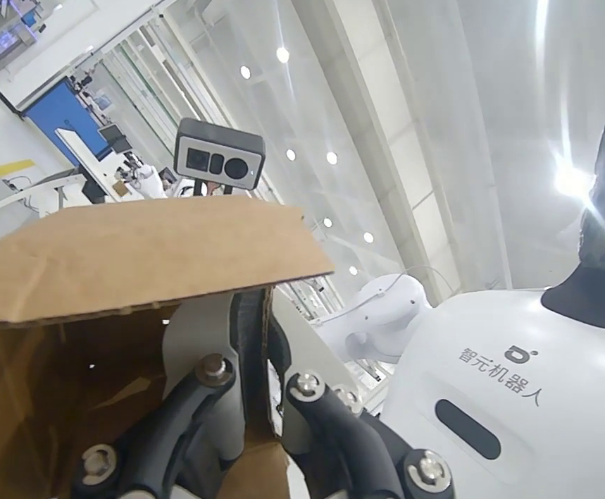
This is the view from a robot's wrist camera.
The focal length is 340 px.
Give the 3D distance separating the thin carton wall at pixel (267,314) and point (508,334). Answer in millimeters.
315 mm
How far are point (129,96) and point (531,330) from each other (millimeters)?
6501 mm
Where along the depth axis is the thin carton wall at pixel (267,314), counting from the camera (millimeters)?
109 mm
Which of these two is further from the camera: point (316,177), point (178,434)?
point (316,177)
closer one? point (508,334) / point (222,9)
point (508,334)
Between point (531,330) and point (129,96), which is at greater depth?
point (129,96)
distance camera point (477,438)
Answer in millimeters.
296 mm
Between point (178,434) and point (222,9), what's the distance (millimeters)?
6649 mm
